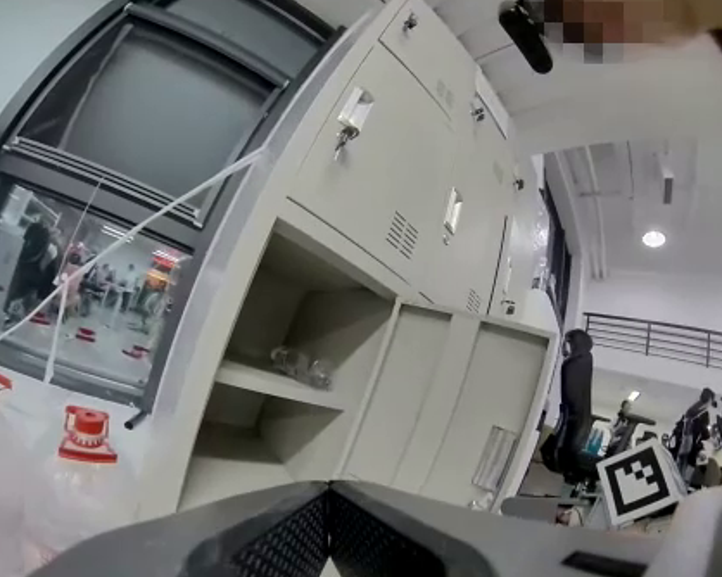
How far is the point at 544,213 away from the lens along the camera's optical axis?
133.2cm

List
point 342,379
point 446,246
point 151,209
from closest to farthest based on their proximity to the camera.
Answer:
point 342,379, point 446,246, point 151,209

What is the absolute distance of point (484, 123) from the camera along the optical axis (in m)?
0.746

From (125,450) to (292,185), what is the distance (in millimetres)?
747

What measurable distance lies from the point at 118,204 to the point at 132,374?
62.0 centimetres

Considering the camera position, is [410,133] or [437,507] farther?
[410,133]

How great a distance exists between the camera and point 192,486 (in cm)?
30.0

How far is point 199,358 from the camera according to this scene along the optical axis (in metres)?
0.253

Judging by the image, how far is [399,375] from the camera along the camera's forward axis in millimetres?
416

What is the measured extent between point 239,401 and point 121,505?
1.310 feet

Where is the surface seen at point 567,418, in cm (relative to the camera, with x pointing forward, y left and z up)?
(127.7, -130.4, -72.3)

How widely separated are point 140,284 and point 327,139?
2.836ft

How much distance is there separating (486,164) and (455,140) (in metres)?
0.167

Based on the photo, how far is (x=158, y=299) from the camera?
80.4 centimetres

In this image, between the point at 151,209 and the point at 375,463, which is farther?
the point at 151,209

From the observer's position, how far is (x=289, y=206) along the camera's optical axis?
1.105 feet

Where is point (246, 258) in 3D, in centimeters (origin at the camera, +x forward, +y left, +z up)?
(29.7, 13.5, 4.0)

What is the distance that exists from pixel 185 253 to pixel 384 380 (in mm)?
886

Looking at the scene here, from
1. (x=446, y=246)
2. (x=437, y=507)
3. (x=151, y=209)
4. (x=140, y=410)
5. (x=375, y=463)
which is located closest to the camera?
(x=437, y=507)

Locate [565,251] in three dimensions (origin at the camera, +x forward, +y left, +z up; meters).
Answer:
(4.973, -4.296, 0.951)

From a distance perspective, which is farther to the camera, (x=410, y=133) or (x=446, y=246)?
(x=446, y=246)

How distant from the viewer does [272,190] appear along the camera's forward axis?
1.058 feet

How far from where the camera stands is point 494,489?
27.9cm
